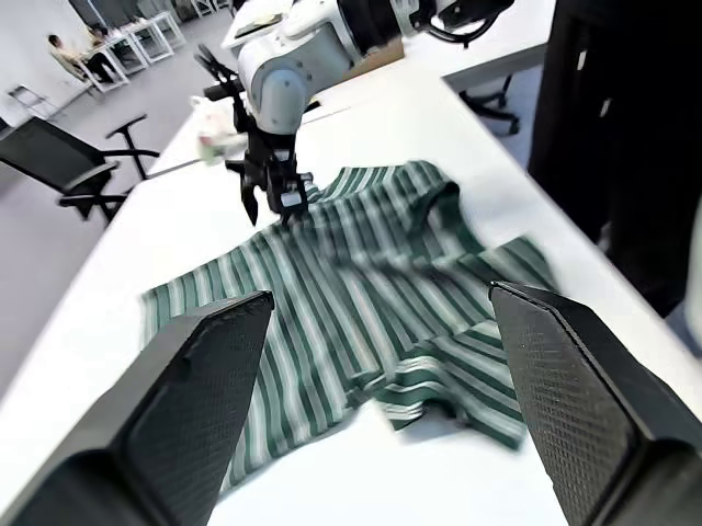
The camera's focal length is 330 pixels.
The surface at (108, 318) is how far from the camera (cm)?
46.6 cm
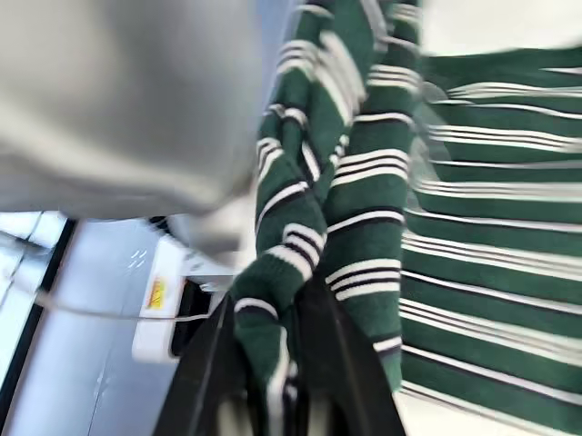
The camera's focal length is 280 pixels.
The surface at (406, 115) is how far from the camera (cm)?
10.4 cm
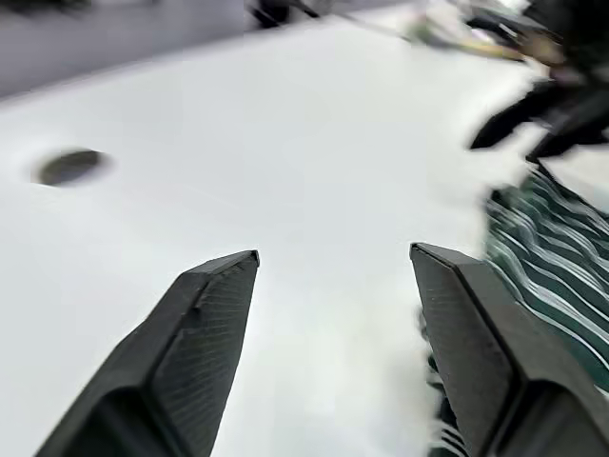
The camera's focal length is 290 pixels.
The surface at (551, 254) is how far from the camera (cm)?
25.5 cm
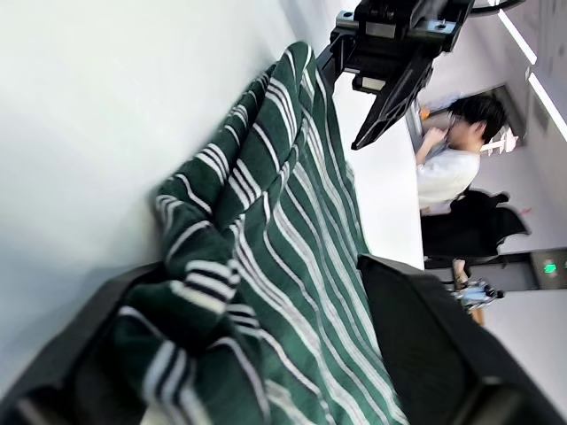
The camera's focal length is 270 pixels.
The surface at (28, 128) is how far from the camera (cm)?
7.8 cm
